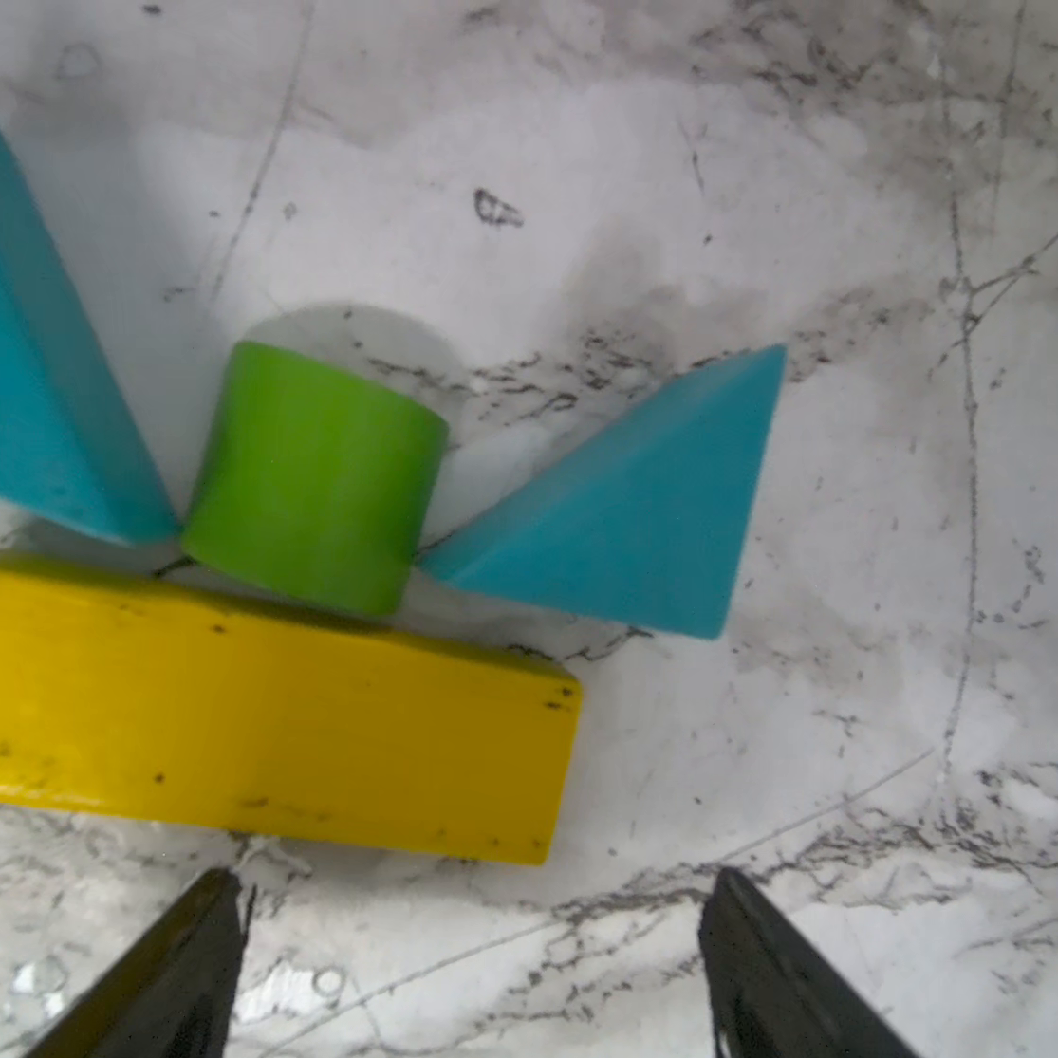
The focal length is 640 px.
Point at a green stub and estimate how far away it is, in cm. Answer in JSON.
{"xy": [325, 453], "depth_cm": 8.8}
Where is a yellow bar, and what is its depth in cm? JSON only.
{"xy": [130, 697], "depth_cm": 8.5}
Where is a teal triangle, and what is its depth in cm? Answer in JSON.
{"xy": [617, 539], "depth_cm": 8.5}
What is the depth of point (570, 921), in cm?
11.9
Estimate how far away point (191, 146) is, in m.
0.097
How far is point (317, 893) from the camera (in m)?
0.108
